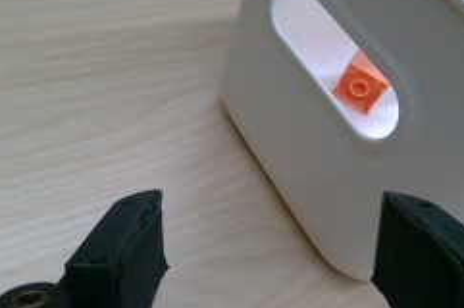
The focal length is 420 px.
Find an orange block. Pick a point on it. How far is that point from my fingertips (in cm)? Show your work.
Where the fingertips would meet: pixel (274, 226), depth ≈ 11.2 cm
Orange block: pixel (362, 85), depth ≈ 30.0 cm
Forward = object depth − fingertip depth = 30.0 − 11.2 = 18.8 cm
Right of the fingertips ≈ 8.2 cm
Down from the fingertips ≈ -9.0 cm
Distance = √(forward² + right² + down²) = √(18.8² + 8.2² + (-9.0)²) = 22.4 cm
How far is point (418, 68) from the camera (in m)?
0.14
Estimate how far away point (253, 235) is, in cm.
23.3
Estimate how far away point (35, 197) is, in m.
0.21
